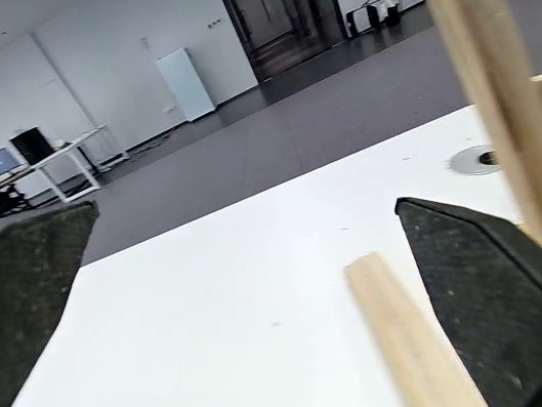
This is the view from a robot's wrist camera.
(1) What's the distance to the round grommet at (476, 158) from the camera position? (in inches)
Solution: 14.8 inches
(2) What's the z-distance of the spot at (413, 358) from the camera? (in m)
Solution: 0.215 meters
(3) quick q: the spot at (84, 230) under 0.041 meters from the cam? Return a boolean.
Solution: False
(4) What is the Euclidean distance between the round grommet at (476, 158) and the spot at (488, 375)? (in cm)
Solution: 38.4 centimeters
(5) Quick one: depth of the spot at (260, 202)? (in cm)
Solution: 53.8 centimeters
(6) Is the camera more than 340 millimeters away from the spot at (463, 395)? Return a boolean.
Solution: False
